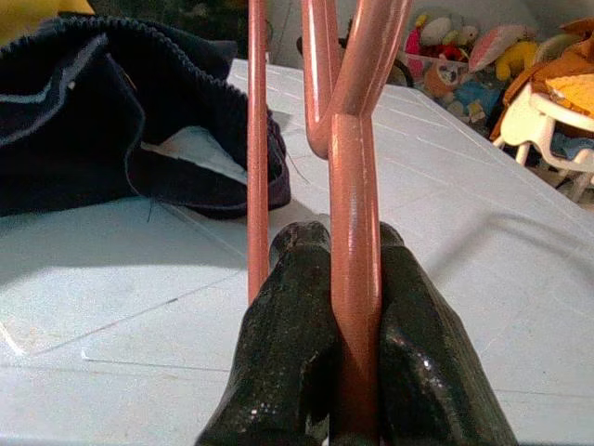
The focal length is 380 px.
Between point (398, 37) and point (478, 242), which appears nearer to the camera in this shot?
point (398, 37)

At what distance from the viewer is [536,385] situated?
6.54 inches

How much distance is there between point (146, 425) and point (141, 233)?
4.31 inches

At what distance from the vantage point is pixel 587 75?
3.470 ft

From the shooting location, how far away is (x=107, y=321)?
0.155 meters

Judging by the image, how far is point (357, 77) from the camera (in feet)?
0.218

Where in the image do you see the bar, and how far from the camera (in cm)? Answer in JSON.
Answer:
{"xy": [355, 278], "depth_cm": 6.2}

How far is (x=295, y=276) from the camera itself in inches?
2.66

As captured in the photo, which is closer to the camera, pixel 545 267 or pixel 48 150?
pixel 48 150

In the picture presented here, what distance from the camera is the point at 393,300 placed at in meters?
0.063

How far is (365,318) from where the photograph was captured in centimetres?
6.1

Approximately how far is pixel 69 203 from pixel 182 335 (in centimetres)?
10.8

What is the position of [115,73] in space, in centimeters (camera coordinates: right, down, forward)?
(-8.3, -6.7, 16.9)

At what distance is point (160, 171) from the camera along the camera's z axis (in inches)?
7.70

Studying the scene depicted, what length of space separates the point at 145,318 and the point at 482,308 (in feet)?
0.569

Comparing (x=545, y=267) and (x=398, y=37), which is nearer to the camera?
(x=398, y=37)

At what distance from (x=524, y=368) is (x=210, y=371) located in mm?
143

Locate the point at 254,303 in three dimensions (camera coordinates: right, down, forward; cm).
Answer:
(-0.8, 1.5, 6.7)
